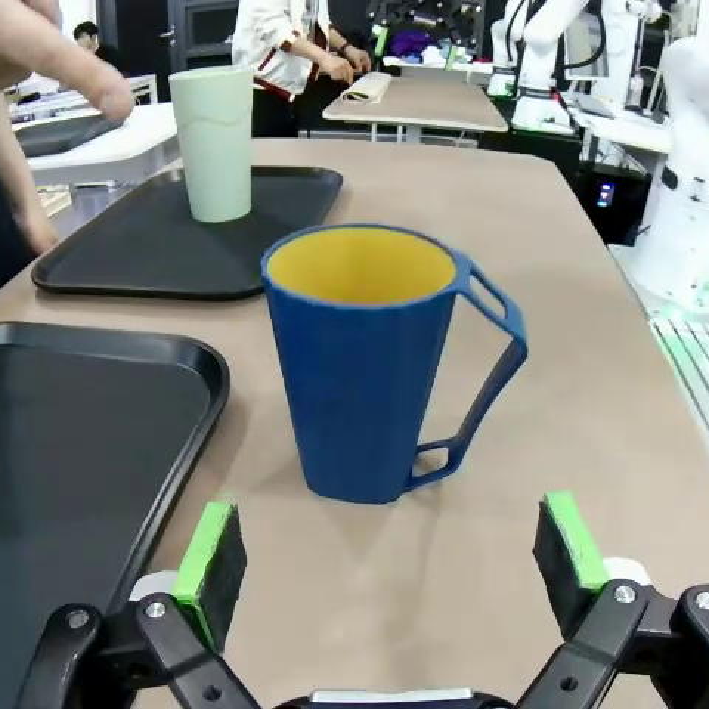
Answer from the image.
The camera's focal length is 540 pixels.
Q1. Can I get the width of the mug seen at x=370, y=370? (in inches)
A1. 4.0in

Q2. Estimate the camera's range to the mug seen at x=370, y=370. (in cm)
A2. 19.4cm

